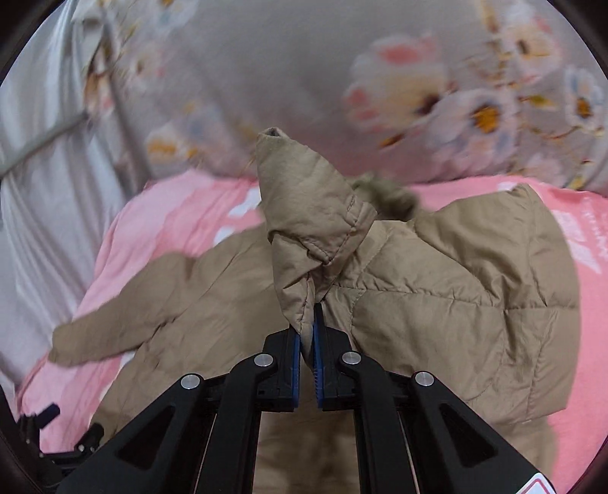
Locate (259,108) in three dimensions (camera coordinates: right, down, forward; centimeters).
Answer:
(-9.0, -28.6, 39.6)

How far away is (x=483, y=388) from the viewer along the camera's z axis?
0.107m

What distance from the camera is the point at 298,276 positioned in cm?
11.3

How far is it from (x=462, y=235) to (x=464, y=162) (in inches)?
12.00

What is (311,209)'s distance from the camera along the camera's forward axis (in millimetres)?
117

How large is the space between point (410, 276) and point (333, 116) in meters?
0.329

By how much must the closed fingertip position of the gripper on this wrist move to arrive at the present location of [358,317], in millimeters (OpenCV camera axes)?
(38, 10, 35)

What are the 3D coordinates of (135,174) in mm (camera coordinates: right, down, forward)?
(-486, -229, 519)

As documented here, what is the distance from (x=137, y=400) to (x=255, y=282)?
236 millimetres

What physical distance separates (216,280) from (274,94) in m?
0.343

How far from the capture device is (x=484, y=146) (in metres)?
0.335

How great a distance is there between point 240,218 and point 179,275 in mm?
188

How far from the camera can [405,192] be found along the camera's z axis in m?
0.284

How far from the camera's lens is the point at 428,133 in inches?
13.56

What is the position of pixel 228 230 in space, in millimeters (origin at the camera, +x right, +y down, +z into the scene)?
(-155, -48, 462)

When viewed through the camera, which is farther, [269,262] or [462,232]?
[269,262]

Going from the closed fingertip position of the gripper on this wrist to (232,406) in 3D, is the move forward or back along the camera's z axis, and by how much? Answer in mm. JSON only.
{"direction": "back", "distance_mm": 72}

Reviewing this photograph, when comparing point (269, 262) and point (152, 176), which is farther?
point (152, 176)

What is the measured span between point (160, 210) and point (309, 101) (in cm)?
41.0

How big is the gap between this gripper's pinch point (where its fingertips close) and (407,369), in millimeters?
77

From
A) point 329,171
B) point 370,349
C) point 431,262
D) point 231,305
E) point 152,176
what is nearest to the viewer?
point 329,171

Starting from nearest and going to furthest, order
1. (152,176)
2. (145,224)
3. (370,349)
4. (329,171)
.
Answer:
(329,171) → (370,349) → (145,224) → (152,176)

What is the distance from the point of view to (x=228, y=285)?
321mm

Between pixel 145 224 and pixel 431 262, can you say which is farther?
pixel 145 224

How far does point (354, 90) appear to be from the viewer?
1.033 ft

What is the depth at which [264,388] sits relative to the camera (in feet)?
0.229

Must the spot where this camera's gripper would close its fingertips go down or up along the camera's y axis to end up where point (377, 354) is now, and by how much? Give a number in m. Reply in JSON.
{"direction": "down", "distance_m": 0.031}
